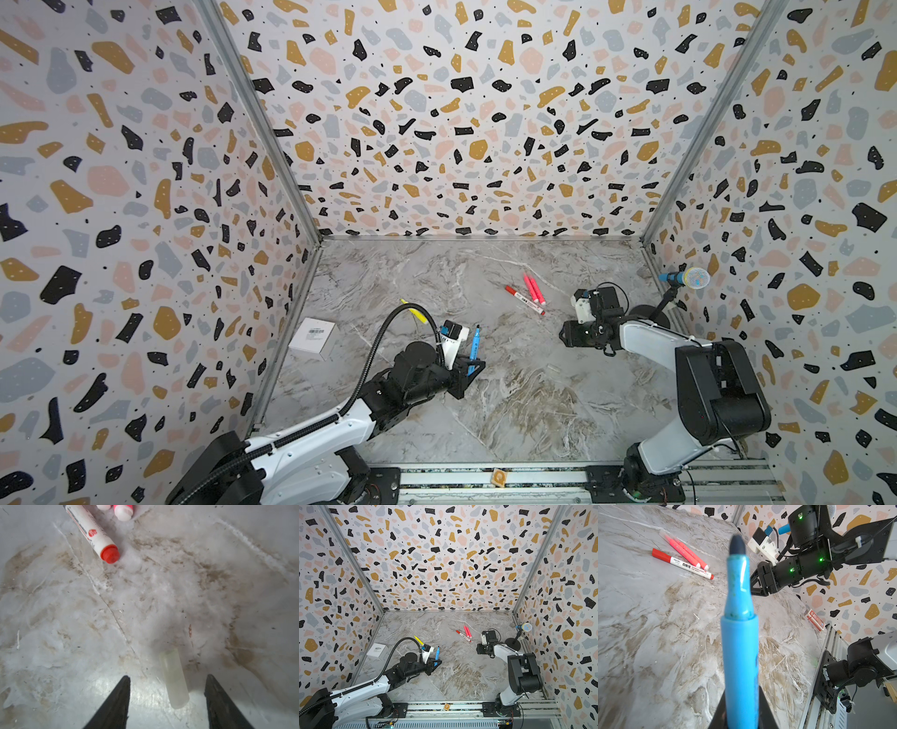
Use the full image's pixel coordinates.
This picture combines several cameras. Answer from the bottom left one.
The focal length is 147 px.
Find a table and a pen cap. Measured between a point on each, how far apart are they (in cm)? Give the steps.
Table: pixel (278, 605), depth ≈ 10.4 cm
Pen cap: pixel (174, 673), depth ≈ 11.7 cm
Difference across the image ≈ 9.0 cm
Depth difference = 11.7 - 10.4 = 1.3 cm
Straight-line distance = √(difference across the image² + depth difference²) = √(9.0² + 1.3²) = 9.1 cm
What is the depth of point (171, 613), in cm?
12.0
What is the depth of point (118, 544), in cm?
13.2
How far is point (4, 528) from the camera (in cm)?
16.1
